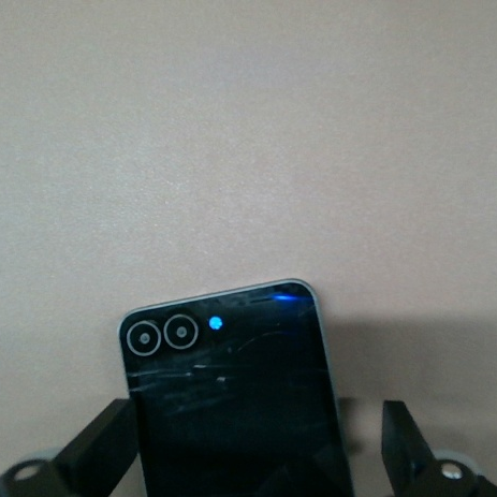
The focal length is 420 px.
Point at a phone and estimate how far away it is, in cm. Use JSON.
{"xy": [228, 367], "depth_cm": 15.0}
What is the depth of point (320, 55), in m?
0.164
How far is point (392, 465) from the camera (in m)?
0.134
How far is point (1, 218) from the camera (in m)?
0.165
